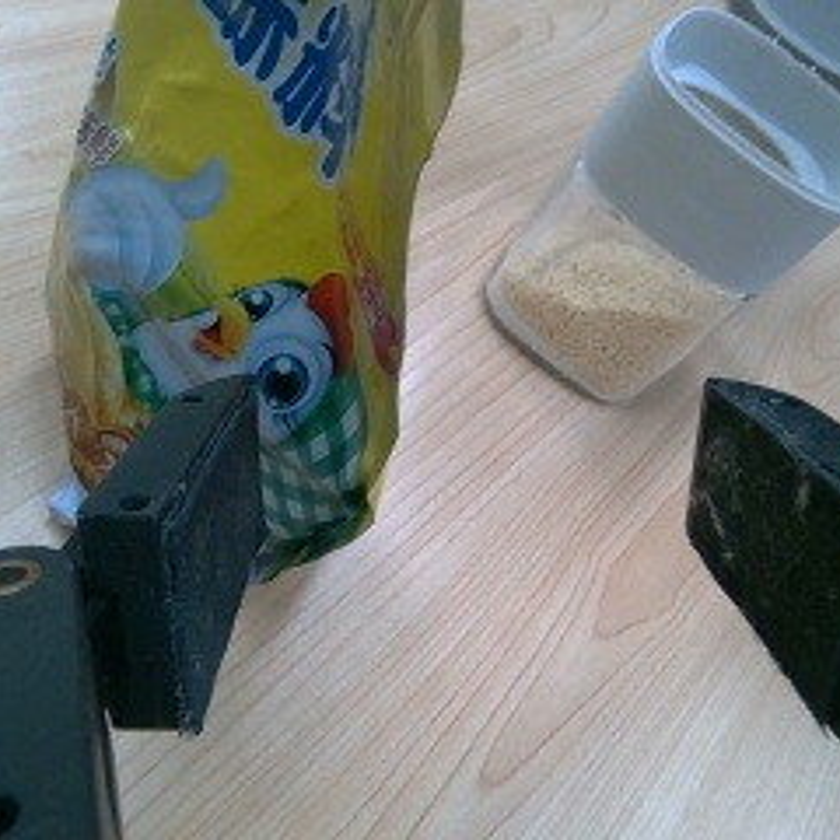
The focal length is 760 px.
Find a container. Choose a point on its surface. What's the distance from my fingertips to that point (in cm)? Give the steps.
Where the fingertips would meet: at (469, 433), depth ≈ 11.2 cm
Container: at (719, 173), depth ≈ 20.2 cm
Ahead = object depth − fingertip depth = 20.2 − 11.2 = 9.0 cm
Right of the fingertips ≈ 7.5 cm
Down from the fingertips ≈ -6.8 cm
Total distance = √(ahead² + right² + down²) = √(9.0² + 7.5² + (-6.8)²) = 13.5 cm
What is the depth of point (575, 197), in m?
0.233
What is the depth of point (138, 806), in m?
0.159
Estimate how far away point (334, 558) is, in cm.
20.6
